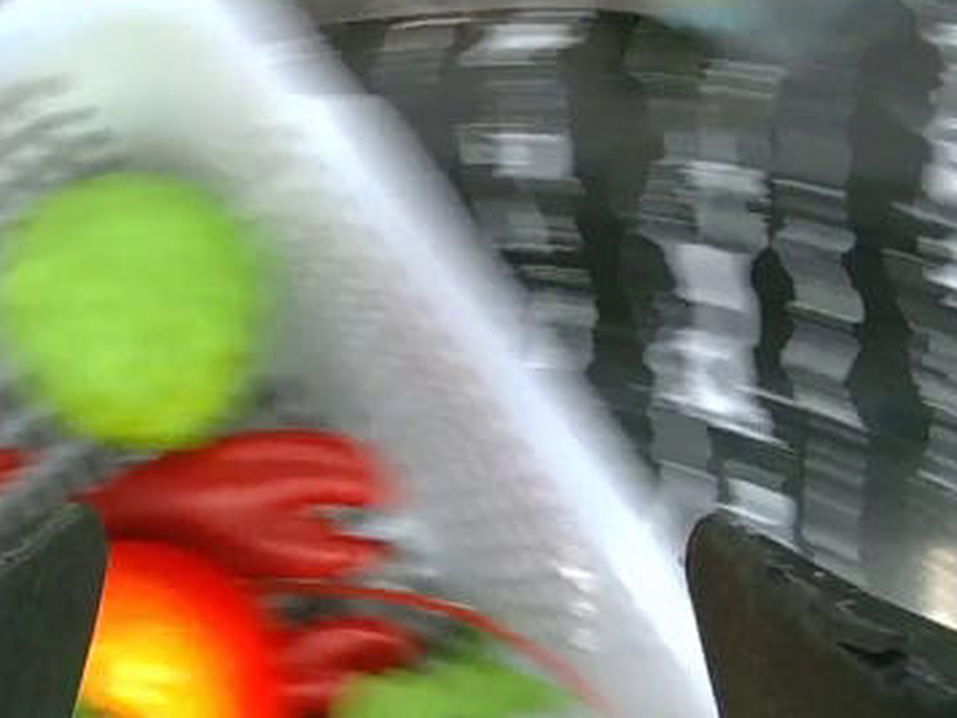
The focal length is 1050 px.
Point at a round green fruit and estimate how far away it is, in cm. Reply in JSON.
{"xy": [125, 305], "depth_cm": 26.2}
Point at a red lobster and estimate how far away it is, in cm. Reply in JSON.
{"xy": [229, 506], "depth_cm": 29.0}
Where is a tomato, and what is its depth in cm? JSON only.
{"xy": [181, 692], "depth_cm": 24.4}
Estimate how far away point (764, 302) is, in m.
0.353
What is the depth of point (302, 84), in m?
0.243
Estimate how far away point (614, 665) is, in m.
0.263
